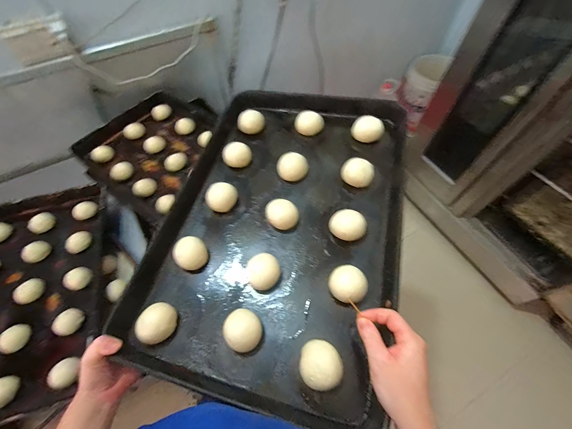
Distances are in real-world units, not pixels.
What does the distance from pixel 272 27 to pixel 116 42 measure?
56.9cm

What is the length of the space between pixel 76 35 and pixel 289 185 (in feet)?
2.707

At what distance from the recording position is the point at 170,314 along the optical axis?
385 mm

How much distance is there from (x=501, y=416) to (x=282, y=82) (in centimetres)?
226.0

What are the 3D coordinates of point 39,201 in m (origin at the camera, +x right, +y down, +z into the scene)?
(-0.796, -0.041, 0.809)

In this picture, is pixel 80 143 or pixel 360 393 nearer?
pixel 360 393

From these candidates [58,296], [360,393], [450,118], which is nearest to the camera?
[360,393]

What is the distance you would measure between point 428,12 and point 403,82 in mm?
338

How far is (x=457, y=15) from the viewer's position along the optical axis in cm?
149.0

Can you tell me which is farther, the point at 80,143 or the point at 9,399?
the point at 80,143

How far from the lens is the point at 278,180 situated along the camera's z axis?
0.525 meters

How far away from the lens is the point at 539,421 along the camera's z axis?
1.472m

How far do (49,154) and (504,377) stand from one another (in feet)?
8.664

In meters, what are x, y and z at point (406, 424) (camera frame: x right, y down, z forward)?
(0.129, 0.226, 0.277)

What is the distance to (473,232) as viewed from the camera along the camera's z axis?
4.803ft

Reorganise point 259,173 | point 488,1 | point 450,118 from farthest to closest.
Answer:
point 450,118, point 488,1, point 259,173

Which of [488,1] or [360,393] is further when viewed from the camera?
[488,1]

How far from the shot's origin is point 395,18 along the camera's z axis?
51.46 inches

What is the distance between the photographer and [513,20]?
933 millimetres

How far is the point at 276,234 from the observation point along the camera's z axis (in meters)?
0.469

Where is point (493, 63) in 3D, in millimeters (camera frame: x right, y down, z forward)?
(826, -600, 1042)

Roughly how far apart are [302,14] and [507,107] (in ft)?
2.982

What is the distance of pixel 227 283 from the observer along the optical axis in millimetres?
432
